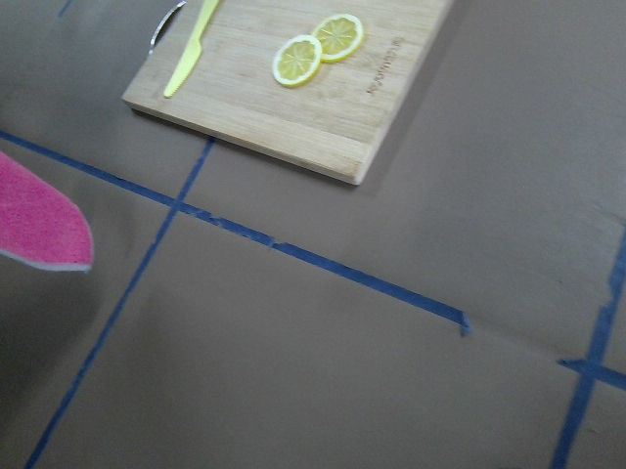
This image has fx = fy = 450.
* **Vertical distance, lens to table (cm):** 36.3
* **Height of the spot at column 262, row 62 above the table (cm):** 1.5
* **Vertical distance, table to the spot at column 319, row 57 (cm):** 2.3
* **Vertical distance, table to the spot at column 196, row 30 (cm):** 1.8
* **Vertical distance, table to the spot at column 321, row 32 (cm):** 1.9
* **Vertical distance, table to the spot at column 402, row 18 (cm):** 1.6
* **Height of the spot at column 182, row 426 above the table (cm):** 0.0
